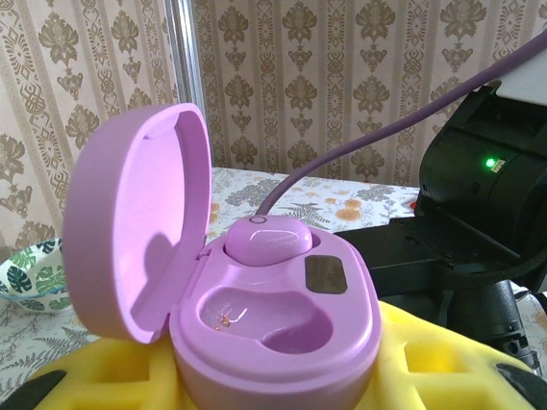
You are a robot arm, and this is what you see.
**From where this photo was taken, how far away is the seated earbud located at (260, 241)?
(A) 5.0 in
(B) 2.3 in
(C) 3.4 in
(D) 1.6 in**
C

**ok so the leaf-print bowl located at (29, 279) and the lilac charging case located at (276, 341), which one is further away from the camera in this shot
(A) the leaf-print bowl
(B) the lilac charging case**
A

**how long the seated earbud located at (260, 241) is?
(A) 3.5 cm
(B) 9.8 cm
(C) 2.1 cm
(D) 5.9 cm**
C

